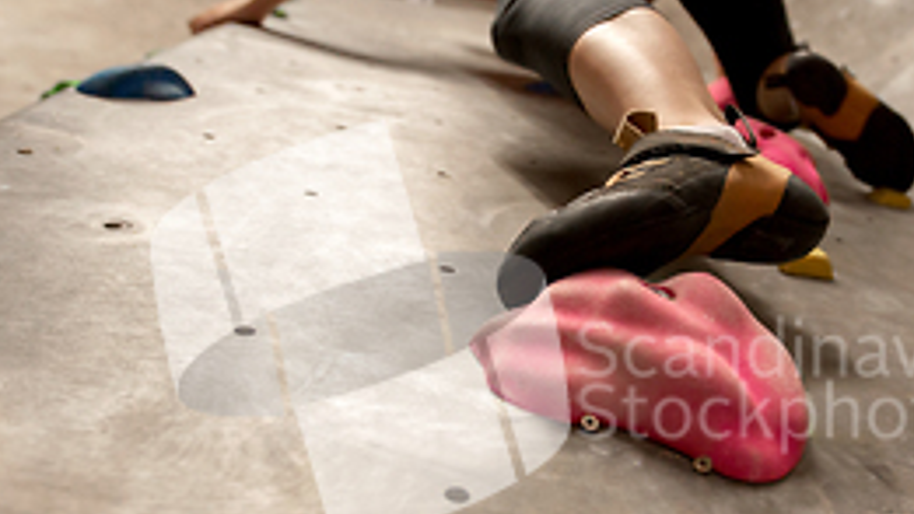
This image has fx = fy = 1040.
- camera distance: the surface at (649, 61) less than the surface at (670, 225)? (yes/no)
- no
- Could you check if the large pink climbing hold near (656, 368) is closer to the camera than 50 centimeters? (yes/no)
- no
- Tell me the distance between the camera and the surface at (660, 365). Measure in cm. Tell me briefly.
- 77.4 centimeters or so.
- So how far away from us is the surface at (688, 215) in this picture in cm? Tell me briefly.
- It's about 86.9 centimeters away.
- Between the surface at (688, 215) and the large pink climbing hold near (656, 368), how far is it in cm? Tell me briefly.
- Around 16.2 centimeters.
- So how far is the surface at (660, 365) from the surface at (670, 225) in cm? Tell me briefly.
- It comes to 14.8 centimeters.
